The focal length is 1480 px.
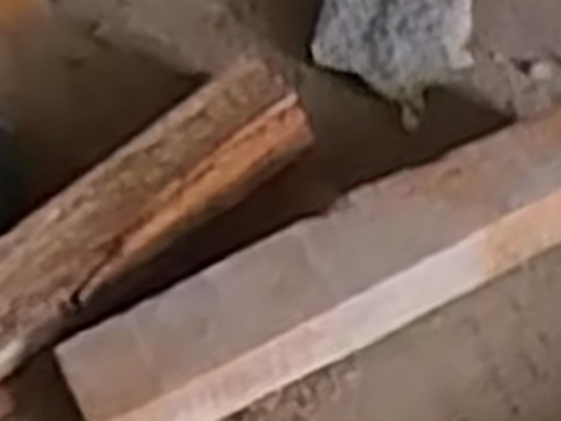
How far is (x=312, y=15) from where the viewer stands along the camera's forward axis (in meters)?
0.710

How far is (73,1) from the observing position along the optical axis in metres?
0.740

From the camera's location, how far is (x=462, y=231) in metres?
0.594

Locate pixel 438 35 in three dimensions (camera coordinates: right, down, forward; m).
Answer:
(0.072, -0.080, 0.671)

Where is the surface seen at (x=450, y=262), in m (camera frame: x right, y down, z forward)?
(0.069, 0.021, 0.600)

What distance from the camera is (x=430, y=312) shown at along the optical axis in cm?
62.6

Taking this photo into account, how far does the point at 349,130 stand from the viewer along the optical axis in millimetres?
683

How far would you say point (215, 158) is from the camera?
63.0cm

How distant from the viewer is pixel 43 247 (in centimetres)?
61.5

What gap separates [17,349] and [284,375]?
0.352 feet

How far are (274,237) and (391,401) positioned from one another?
84 millimetres

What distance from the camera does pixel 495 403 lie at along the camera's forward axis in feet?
1.993

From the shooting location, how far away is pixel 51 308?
1.979 ft

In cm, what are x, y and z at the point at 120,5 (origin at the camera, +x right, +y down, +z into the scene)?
(-7.9, -10.2, 73.6)

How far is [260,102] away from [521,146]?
115 mm
